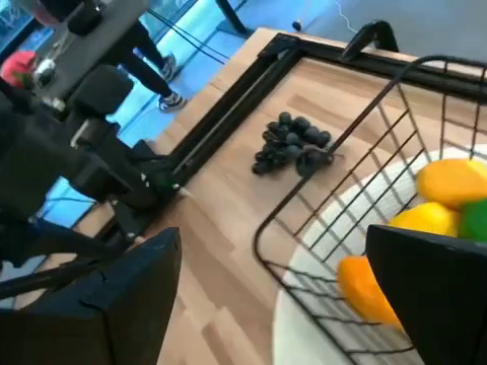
Only counting the approach direction, the yellow fruit near [458, 181] is forward of the fingertip plane by 17.2 cm.
In the pointing direction, the distance still to close between the jaws and the produce near [356, 280] is 13.9 cm.
In the wrist camera view, aligning the jaws with the produce near [356, 280] takes a move of 8.4 cm right and 12.2 cm down.
Relative to the gripper, the yellow fruit near [458, 181] is on the right.
